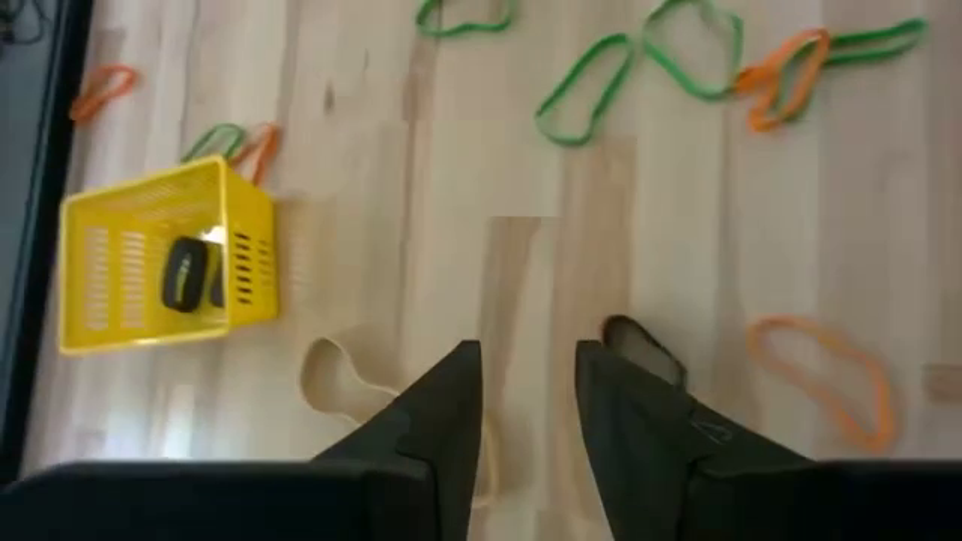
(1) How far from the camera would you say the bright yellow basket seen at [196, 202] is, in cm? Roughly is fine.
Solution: 34 cm
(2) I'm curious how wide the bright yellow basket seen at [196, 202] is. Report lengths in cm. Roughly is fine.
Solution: 15 cm
